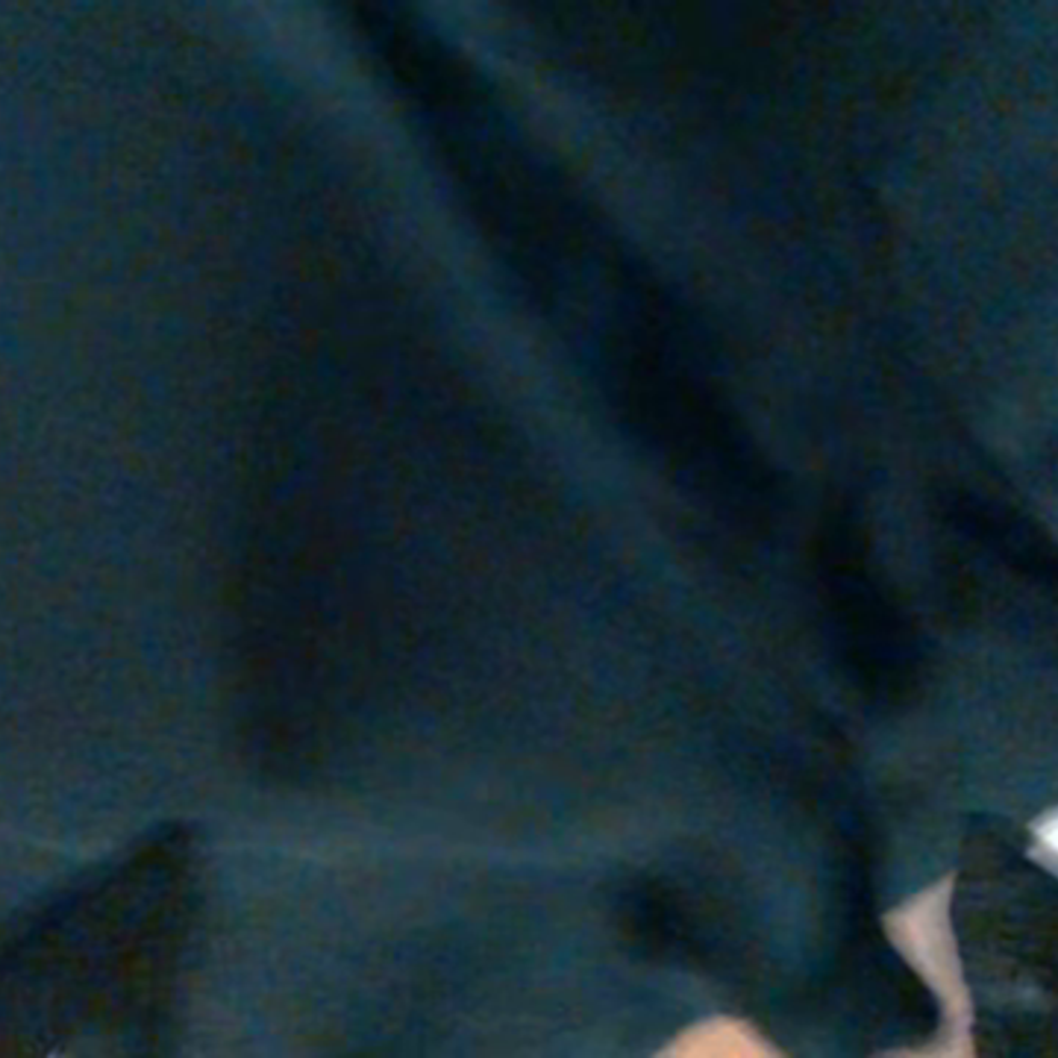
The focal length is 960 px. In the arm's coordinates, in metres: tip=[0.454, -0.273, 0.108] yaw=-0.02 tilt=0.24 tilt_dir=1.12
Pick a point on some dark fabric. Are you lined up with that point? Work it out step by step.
Dark fabric: pixel (553, 454)
Where the gripper would land: (529, 575)
Error right in the picture ≈ 0.004 m
Error up in the picture ≈ 0.026 m
Picture right, in the arm's axes = (cos(yaw), sin(yaw)) = (cos(-0.02), sin(-0.02)) = (1.000, -0.020)
Picture up, in the arm's axes = (-sin(yaw), cos(yaw)) = (0.020, 1.000)
Move = error right × picture right + error up × picture up = 0.004 × (1.000, -0.020) + 0.026 × (0.020, 1.000) = (0.005, 0.026) m
Goal = tip + move = (0.454, -0.273) + (0.005, 0.026) = (0.459, -0.247) m
Length of the move = √(0.005² + 0.026²) = 0.026 m
Lined up (within 0.02 m)? 0.026 ≥ 0.02, so no
